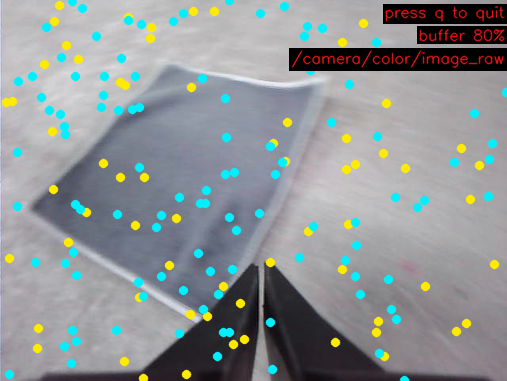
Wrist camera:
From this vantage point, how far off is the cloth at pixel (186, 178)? Approximately 35.3 cm.
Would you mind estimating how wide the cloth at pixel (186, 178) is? 25.7 cm
